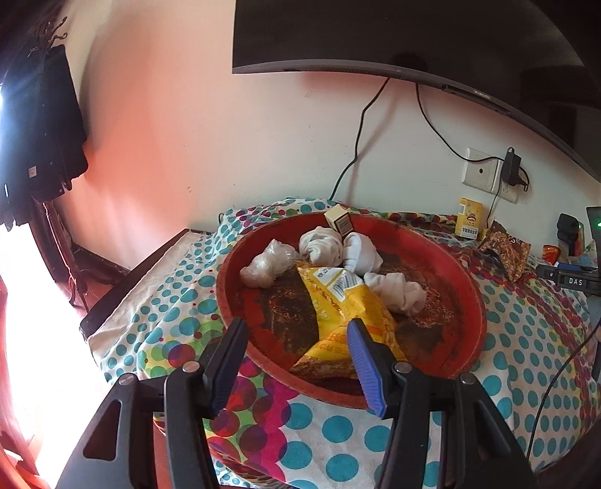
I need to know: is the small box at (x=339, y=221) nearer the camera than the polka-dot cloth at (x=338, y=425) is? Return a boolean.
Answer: False
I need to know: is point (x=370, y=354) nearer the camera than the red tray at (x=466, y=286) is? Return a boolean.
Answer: True
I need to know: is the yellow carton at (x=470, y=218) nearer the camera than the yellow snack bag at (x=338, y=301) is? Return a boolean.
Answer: False
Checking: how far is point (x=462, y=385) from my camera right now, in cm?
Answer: 5.7 centimetres.
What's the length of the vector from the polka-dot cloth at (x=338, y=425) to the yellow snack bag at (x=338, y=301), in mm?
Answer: 104 millimetres.
